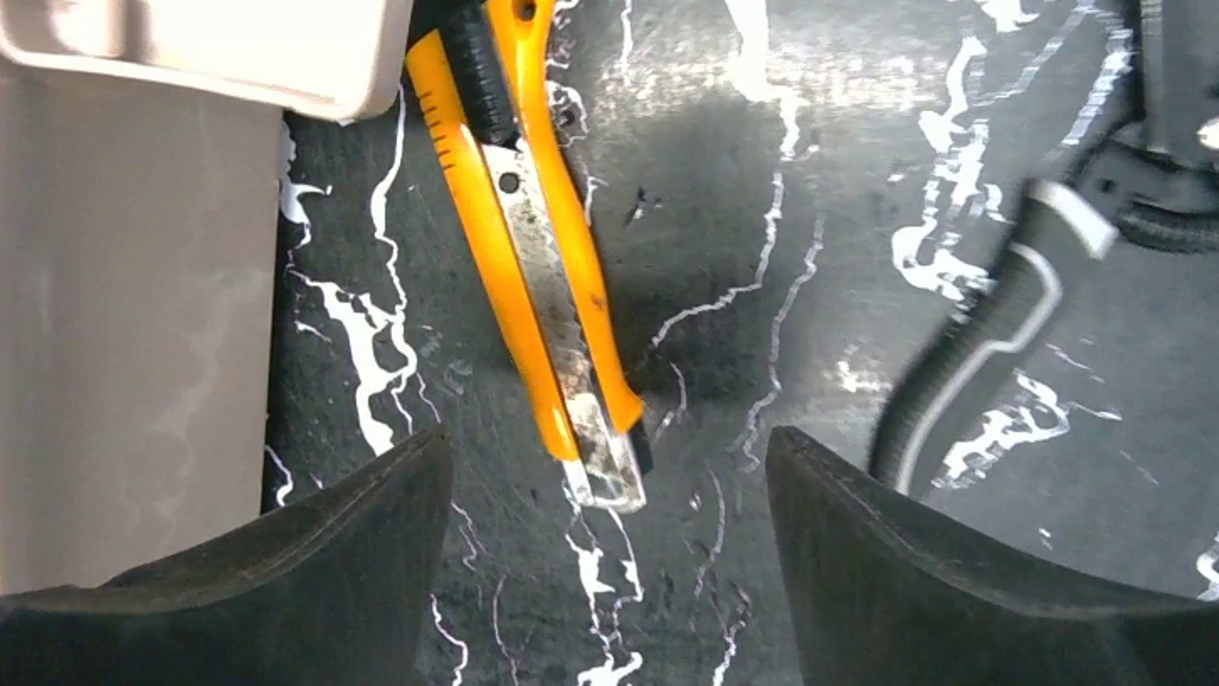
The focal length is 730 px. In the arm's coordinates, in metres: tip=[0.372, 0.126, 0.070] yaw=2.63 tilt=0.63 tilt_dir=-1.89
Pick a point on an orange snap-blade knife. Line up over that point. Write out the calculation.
Orange snap-blade knife: pixel (483, 12)
Where the gripper would land: (607, 372)
Offset right in the picture ≈ -0.028 m
Offset up in the picture ≈ 0.087 m
Picture right, in the arm's axes = (cos(yaw), sin(yaw)) = (cos(2.63), sin(2.63)) = (-0.872, 0.490)
Picture up, in the arm's axes = (-sin(yaw), cos(yaw)) = (-0.490, -0.872)
Move = offset right × picture right + offset up × picture up = -0.028 × (-0.872, 0.490) + 0.087 × (-0.490, -0.872) = (-0.018, -0.090) m
New position = tip + move = (0.372, 0.126) + (-0.018, -0.090) = (0.354, 0.036) m
Distance to move = √((-0.018)² + (-0.090)²) = 0.092 m
Lined up before moving (within 0.02 m)? 0.092 ≥ 0.02, so no
